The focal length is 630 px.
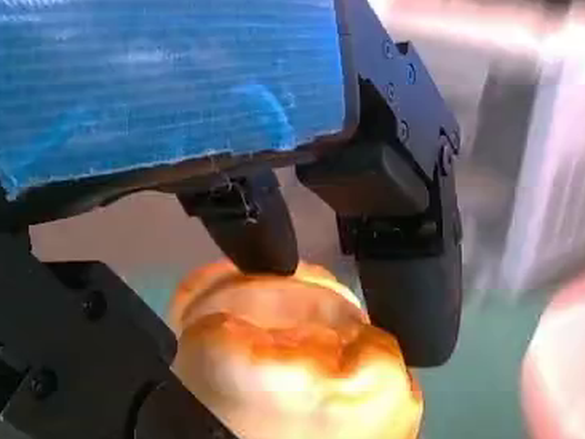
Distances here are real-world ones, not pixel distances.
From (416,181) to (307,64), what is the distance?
58 millimetres

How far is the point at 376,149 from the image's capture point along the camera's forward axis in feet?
0.391

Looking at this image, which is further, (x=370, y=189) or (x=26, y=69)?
(x=370, y=189)

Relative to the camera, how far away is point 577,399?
26.7 cm

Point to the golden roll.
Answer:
[302, 399]

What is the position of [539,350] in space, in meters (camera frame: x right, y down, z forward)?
(0.101, 0.054, 0.247)

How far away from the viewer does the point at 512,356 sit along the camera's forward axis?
36.2cm

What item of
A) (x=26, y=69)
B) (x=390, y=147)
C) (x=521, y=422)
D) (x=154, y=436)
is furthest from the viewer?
(x=521, y=422)

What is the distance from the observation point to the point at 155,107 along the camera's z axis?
0.064m

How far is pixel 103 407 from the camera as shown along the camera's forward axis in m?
0.082

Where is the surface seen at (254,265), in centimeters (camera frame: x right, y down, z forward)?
(-1.0, 1.2, 16.9)

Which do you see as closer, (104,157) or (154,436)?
(104,157)

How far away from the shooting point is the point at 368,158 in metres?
0.120

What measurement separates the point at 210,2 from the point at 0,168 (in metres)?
0.027

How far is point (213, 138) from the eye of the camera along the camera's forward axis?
0.227 feet

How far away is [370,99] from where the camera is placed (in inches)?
4.50

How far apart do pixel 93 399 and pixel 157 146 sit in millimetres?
37

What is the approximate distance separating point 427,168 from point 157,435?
0.076 metres
